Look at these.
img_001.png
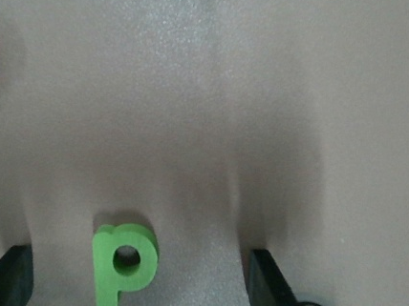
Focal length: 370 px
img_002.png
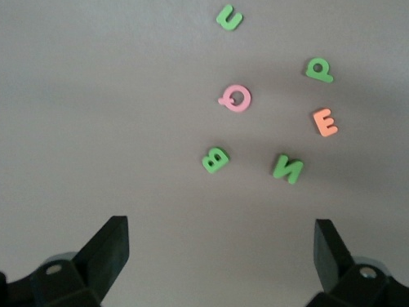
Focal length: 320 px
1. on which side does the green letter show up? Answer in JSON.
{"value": "right"}
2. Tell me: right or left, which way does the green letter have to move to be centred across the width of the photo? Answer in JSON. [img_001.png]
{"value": "right"}
